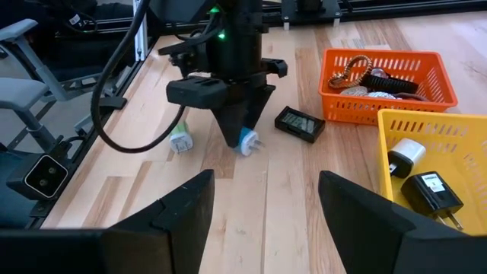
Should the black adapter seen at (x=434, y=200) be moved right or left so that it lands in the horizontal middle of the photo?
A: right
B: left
B
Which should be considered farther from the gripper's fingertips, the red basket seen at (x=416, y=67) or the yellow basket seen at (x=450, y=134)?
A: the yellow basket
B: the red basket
B
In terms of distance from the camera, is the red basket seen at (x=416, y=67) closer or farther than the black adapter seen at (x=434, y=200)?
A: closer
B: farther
B
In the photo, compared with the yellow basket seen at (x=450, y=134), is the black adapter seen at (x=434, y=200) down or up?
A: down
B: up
A
